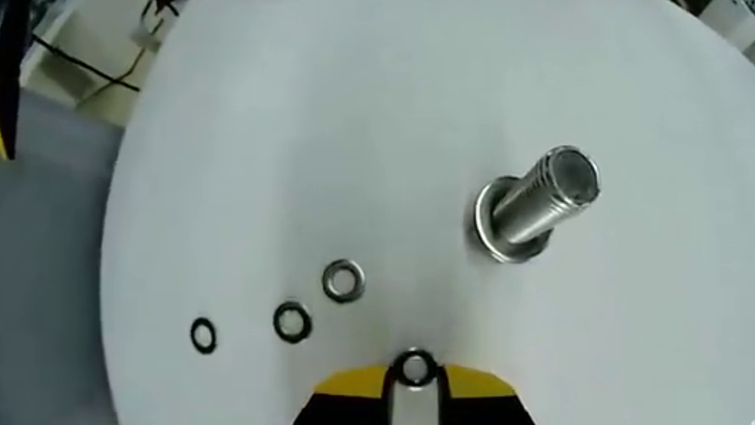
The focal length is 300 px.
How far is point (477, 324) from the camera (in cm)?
12.4
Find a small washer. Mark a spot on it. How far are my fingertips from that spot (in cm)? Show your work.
Where the fingertips would meet: at (411, 374), depth ≈ 12.5 cm
Small washer: at (339, 265), depth ≈ 12.9 cm
Ahead = object depth - fingertip depth = 12.9 - 12.5 = 0.4 cm
Right of the fingertips ≈ -3.2 cm
Down from the fingertips ≈ -4.9 cm
Straight-line distance = √(ahead² + right² + down²) = √(0.4² + (-3.2)² + (-4.9)²) = 5.9 cm
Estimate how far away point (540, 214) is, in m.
0.082
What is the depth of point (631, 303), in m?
0.124
